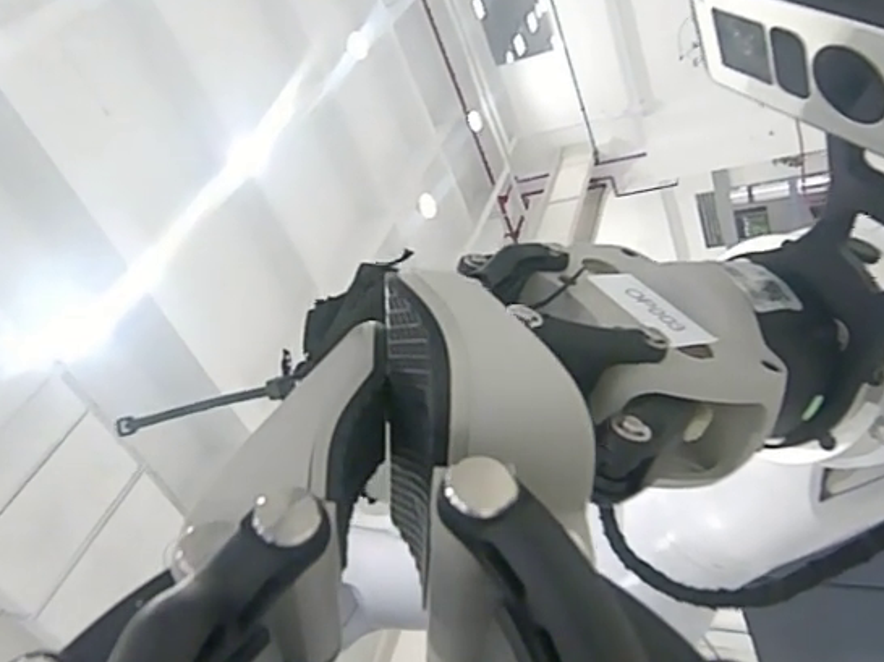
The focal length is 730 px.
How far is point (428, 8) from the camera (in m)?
7.629
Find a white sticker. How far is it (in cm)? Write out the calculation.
Pixel: (622, 287)
Edge pixels: (603, 273), (698, 345)
Apparent size = sqrt((698 - 603)^2 + (345 - 273)^2) = 119 px
Actual size ≈ 3.4 cm
Distance = focal length * actual size / apparent size = 730 * 3.4 / 119 = 20.9 cm
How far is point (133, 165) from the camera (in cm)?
552.0
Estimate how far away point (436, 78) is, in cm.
776.1
